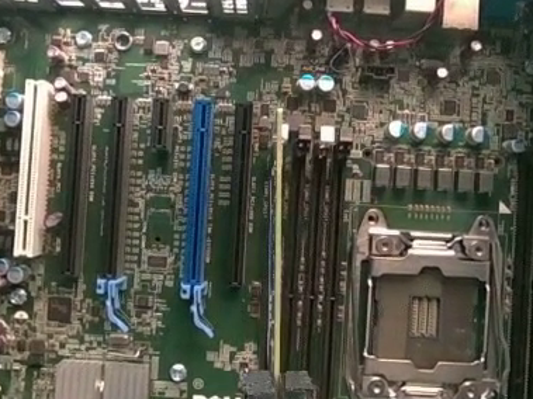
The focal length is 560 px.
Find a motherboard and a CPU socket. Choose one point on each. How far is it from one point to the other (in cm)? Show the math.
Motherboard: pixel (215, 200), depth ≈ 27.9 cm
CPU socket: pixel (422, 344), depth ≈ 27.4 cm
Gap across the image ≈ 12.5 cm
Depth gap = 27.9 - 27.4 = 0.5 cm
Straight-line distance = √(gap across the image² + depth gap²) = √(12.5² + 0.5²) = 12.5 cm
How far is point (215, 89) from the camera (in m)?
0.281
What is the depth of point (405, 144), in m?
0.279
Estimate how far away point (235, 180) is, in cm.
27.5
